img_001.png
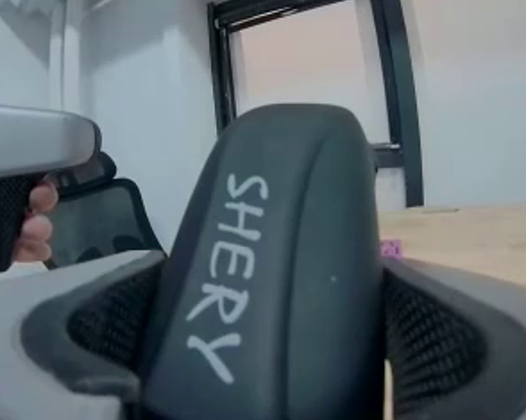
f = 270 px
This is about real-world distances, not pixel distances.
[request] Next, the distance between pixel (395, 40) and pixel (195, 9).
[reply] 99.1 centimeters.
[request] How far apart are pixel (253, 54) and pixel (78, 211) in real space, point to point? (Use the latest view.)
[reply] 109.2 centimeters.
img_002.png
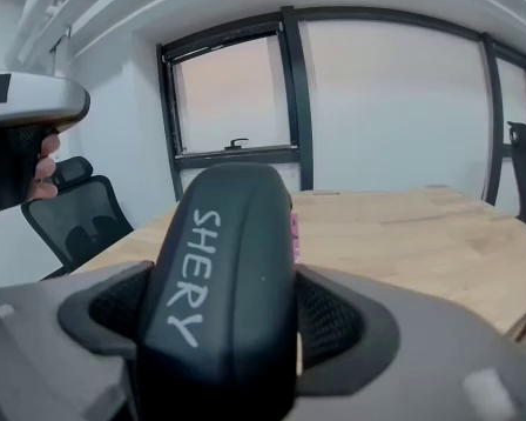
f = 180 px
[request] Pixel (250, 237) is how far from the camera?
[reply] 8.7 centimeters.
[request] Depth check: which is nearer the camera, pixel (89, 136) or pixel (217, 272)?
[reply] Pixel (217, 272).
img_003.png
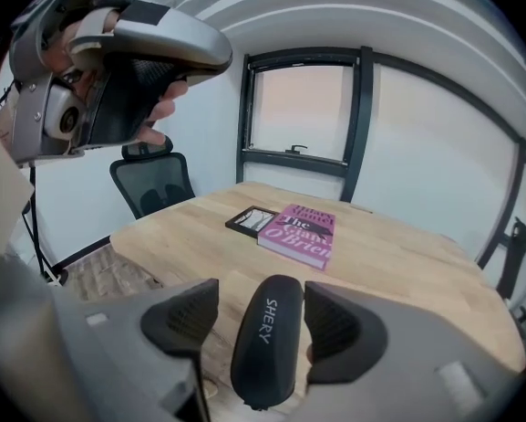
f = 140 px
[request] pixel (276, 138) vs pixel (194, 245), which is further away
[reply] Pixel (276, 138).
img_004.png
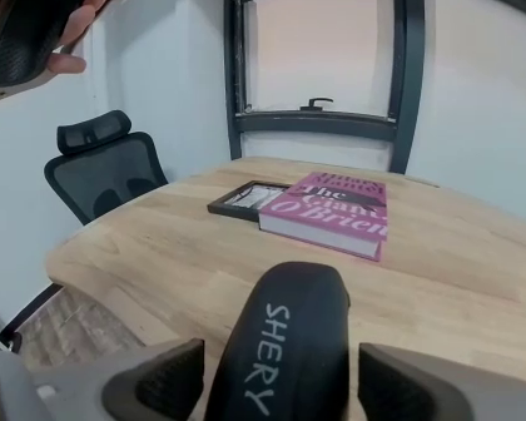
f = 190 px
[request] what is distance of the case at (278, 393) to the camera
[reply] 5.3 centimeters.
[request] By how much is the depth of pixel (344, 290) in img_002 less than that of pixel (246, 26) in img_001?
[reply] 107.8 centimeters.
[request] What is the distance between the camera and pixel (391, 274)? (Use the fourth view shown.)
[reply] 16.5 centimeters.
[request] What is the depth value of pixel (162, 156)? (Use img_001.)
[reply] 126.8 centimeters.
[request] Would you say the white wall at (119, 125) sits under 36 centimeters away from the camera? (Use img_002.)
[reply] No.
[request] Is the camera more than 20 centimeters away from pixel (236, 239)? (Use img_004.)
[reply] Yes.
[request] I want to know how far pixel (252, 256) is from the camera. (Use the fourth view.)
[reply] 21.2 centimeters.
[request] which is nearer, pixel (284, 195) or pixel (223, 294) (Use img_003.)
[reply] Pixel (223, 294).
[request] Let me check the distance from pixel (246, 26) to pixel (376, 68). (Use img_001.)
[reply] 70.3 centimeters.
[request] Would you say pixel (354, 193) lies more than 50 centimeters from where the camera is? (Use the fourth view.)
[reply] No.
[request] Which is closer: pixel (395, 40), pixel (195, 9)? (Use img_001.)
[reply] Pixel (395, 40).
